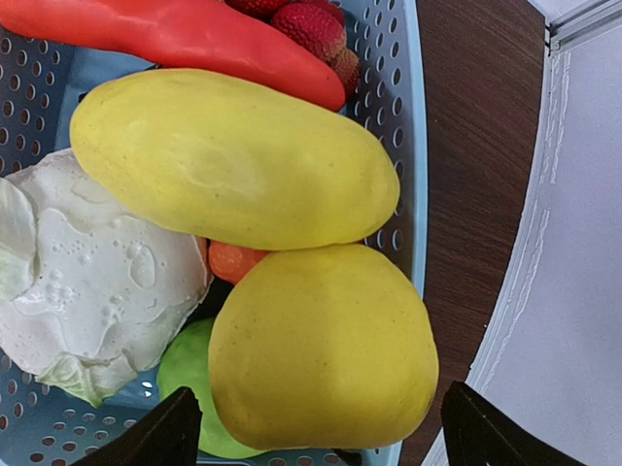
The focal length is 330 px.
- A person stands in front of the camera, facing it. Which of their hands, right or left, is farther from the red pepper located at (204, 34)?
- Left
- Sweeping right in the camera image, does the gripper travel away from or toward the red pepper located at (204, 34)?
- Away from
